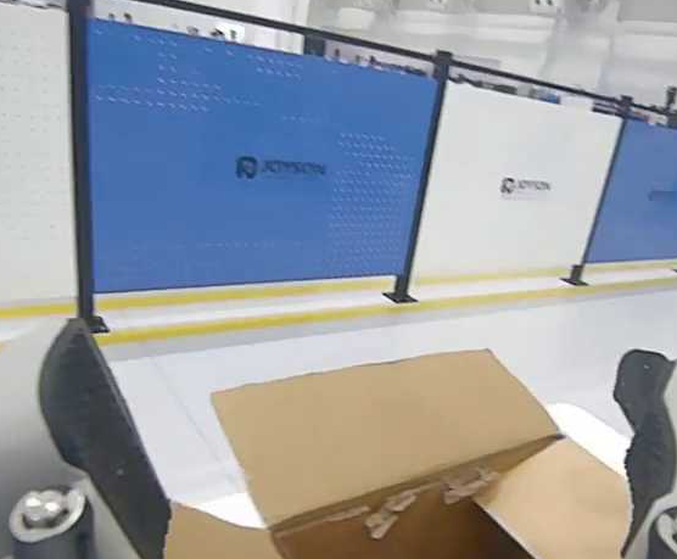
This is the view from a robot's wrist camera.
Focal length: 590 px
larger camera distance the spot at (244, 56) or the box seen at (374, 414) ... spot at (244, 56)
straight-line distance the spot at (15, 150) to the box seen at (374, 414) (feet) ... 6.2
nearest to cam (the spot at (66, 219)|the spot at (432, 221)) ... spot at (66, 219)
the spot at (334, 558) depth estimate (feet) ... 1.4
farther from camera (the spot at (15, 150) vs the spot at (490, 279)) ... spot at (490, 279)
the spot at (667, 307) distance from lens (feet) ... 11.3
